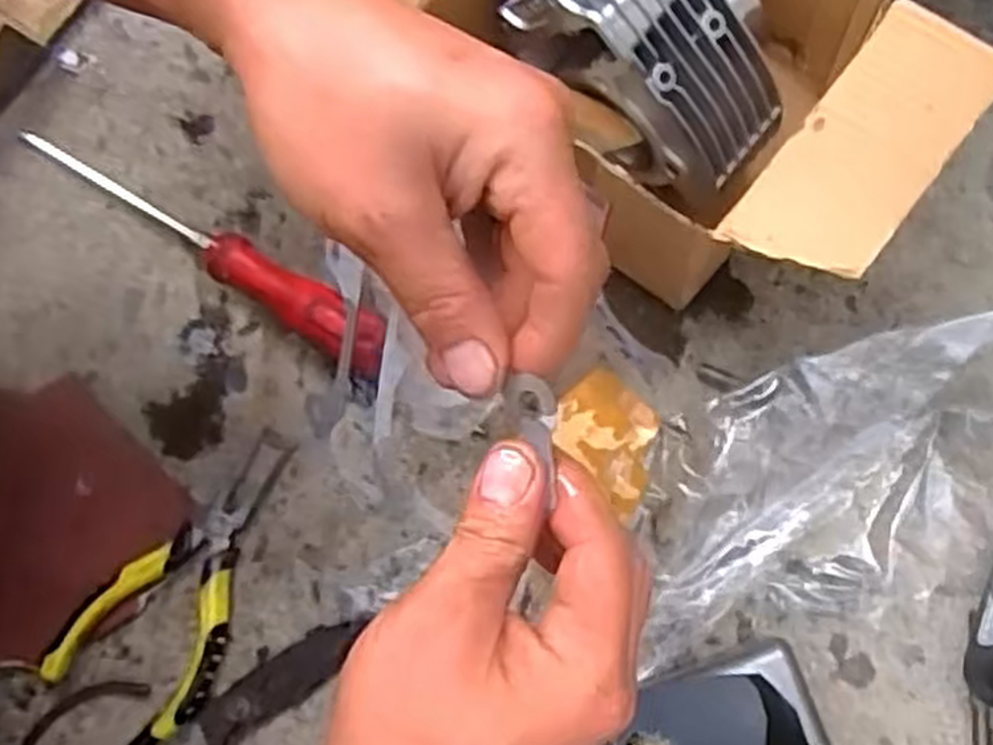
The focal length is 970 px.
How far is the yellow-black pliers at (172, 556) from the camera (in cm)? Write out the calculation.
Edge pixels: (49, 686), (292, 443)
Real size across the view ≈ 17.7 cm
Size in the image = √((292 − 49)² + (686 − 443)²) = 344 px
Distance = focal length × real size ÷ size in the image = 970 × 17.7 ÷ 344 = 49.9 cm
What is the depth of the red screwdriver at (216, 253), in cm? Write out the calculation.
Edge pixels: (21, 133), (379, 372)
Real size across the view ≈ 23.3 cm
Size in the image = √((379 − 21)² + (372 − 133)²) = 430 px
Distance = focal length × real size ÷ size in the image = 970 × 23.3 ÷ 430 = 52.6 cm
